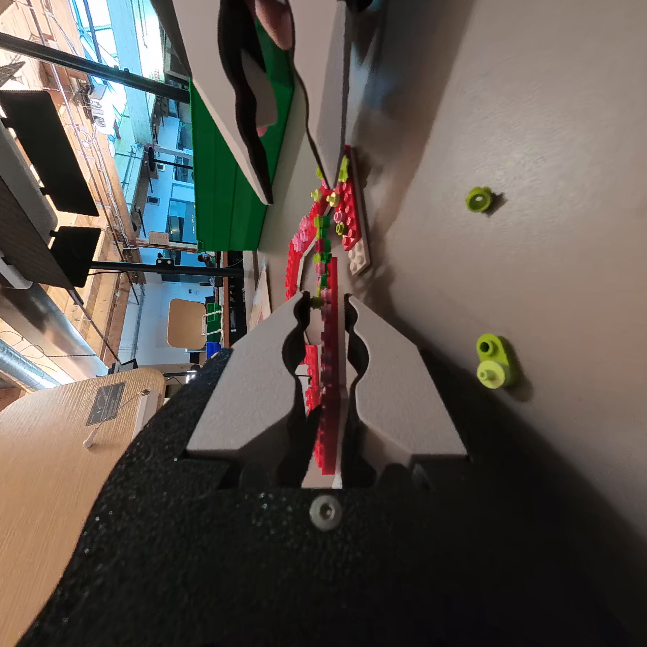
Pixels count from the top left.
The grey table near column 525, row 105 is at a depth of 77mm.
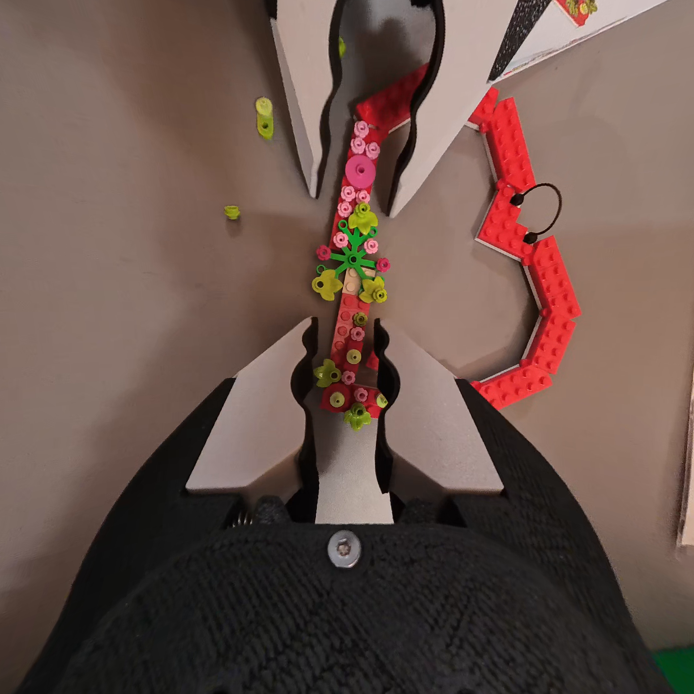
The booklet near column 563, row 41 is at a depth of 166mm.
